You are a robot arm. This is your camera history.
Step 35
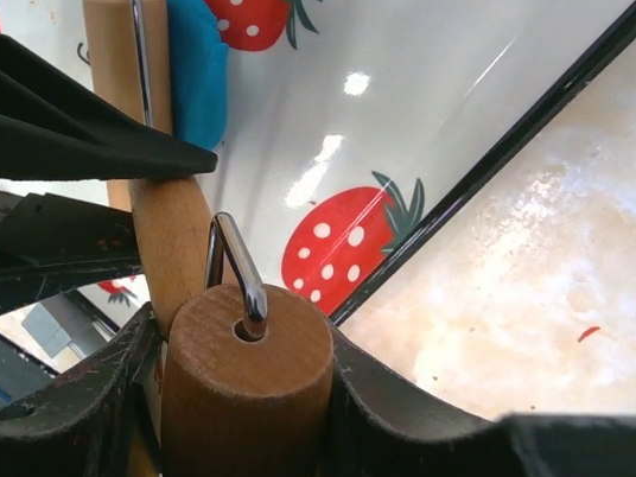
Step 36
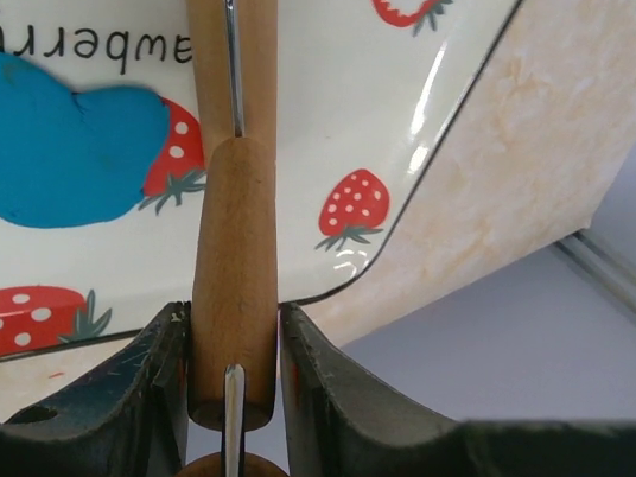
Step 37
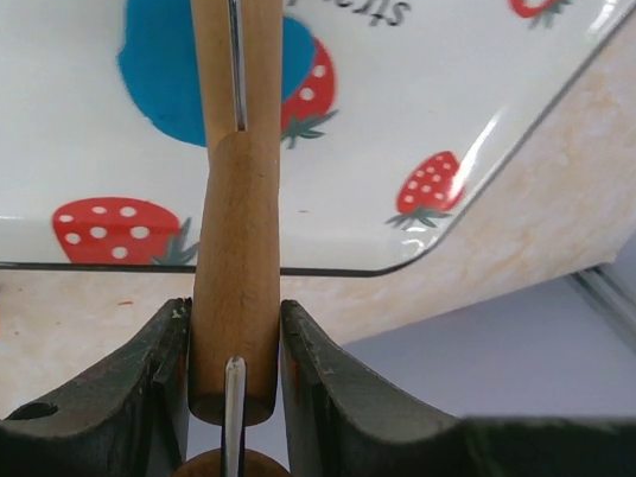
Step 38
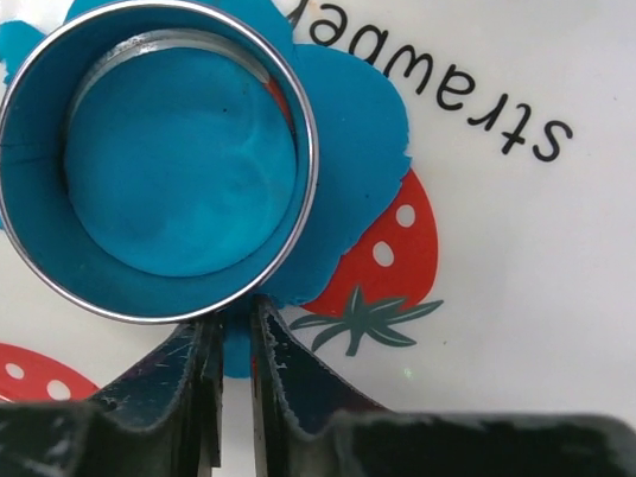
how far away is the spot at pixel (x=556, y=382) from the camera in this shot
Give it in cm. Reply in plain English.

Somewhere near 16.2cm.

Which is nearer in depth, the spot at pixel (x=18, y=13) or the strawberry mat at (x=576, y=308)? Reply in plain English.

The spot at pixel (x=18, y=13).

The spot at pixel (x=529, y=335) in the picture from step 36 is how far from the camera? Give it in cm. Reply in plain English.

It's about 55.1cm away.

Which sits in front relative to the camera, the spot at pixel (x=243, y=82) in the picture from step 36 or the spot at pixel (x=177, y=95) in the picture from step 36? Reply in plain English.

The spot at pixel (x=243, y=82) in the picture from step 36 sits closer.

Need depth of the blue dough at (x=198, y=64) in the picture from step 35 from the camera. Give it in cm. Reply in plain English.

Estimated at 18.7cm.

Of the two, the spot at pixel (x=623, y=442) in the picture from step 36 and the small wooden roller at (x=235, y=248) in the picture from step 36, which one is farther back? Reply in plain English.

The small wooden roller at (x=235, y=248) in the picture from step 36 is further away.

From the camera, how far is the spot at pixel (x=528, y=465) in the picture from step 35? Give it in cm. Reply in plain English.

It's roughly 3.5cm from the lens.

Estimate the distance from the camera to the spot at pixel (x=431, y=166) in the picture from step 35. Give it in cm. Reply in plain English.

Roughly 19.6cm.

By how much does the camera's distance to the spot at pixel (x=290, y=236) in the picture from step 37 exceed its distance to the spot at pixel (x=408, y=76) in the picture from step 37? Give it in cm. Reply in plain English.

My estimate is 5.4cm.

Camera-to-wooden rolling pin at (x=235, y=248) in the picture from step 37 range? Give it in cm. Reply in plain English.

13.7cm or so.

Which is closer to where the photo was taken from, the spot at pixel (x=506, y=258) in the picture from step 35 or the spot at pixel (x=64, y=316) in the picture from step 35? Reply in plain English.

The spot at pixel (x=506, y=258) in the picture from step 35 sits closer.

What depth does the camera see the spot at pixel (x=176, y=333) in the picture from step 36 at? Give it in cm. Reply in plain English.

The depth is 10.9cm.

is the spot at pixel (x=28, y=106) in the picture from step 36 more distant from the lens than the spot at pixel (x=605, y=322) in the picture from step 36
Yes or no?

no

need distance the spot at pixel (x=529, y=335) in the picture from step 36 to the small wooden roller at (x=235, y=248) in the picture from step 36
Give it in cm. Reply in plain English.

It comes to 48.5cm.

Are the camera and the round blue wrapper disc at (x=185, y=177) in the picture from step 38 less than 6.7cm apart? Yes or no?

no

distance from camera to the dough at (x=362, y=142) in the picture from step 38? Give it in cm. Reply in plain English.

It's 14.1cm away.

